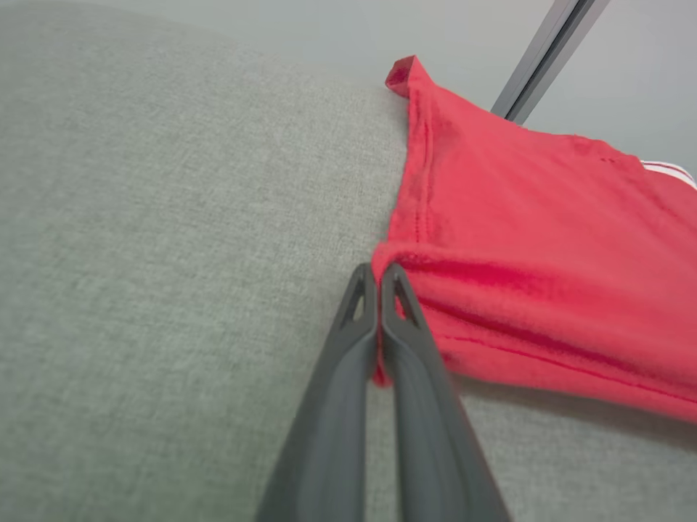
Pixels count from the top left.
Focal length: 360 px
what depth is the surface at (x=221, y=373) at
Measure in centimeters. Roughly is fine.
12 cm.

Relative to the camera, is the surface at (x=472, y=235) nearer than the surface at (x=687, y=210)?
Yes.

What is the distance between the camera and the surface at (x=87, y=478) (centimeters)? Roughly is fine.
10 cm.

